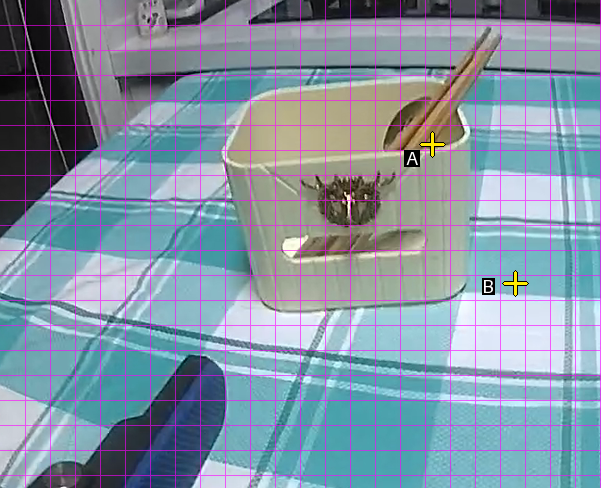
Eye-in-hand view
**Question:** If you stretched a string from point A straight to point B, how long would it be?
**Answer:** approximately 12.2 centimetres

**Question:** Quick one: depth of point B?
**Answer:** approximately 39.1 centimetres

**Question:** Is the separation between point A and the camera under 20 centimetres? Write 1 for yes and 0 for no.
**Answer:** 0

